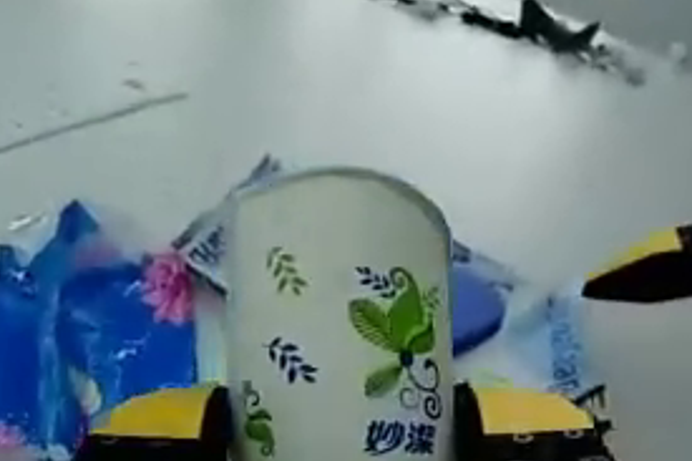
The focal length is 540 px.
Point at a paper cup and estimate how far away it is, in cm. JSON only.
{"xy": [335, 248], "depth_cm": 11.3}
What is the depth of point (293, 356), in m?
0.104
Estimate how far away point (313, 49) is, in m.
0.635
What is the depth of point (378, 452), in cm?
9.3
